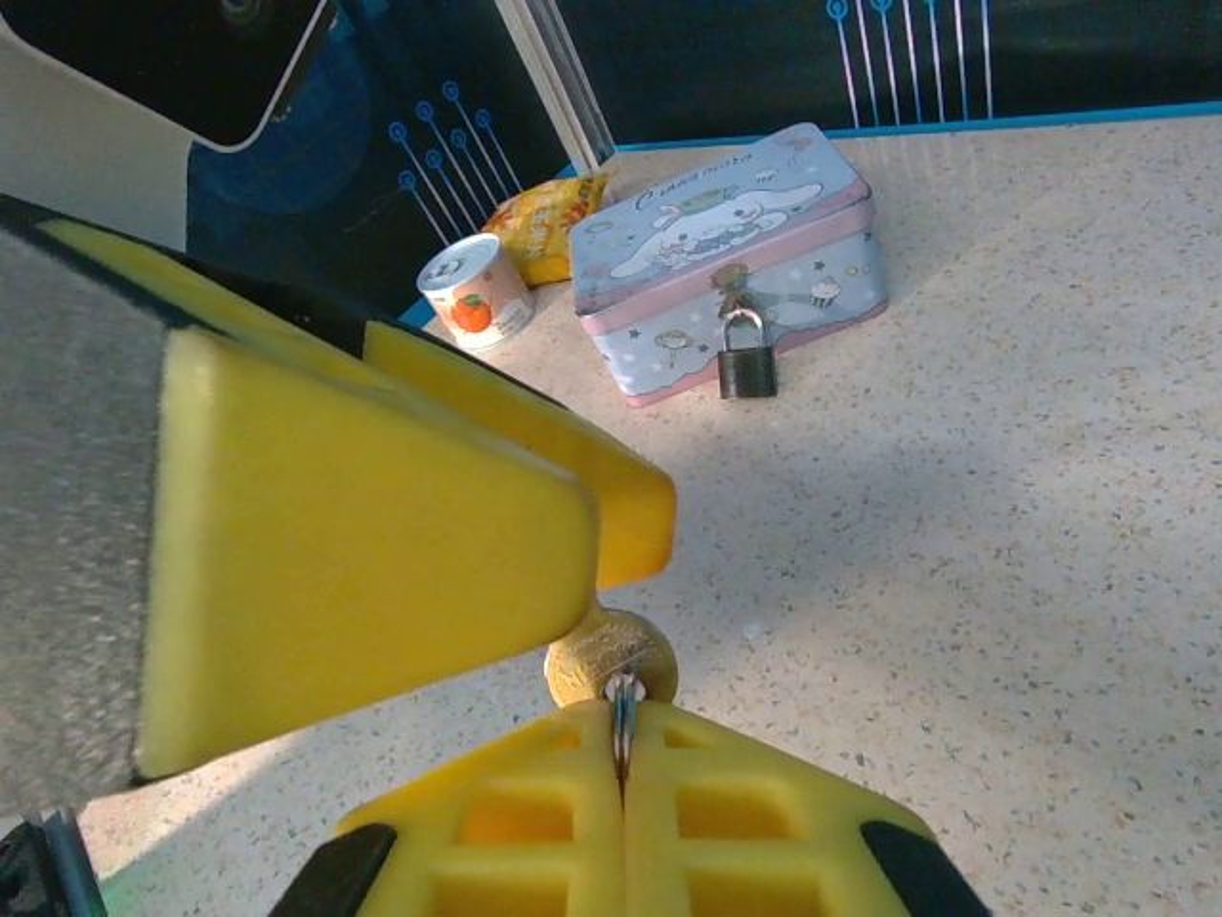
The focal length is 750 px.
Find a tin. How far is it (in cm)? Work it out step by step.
Position in the image: (472, 287)
Edges: (440, 314), (516, 270)
Size in pixels = √((516 - 440)² + (314 - 270)²) = 88 px
Real size ≈ 6.9 cm
Depth = focal length × real size / size in pixels = 750 × 6.9 / 88 = 58.8 cm
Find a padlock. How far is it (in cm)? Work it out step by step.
Position in the image: (745, 371)
Edges: (747, 308), (747, 396)
Size in pixels = 396 - 308 = 88 px
Real size ≈ 5.0 cm
Depth = focal length × real size / size in pixels = 750 × 5.0 / 88 = 42.6 cm
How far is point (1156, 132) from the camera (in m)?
0.45
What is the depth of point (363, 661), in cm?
6.2
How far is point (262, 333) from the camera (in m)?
0.07
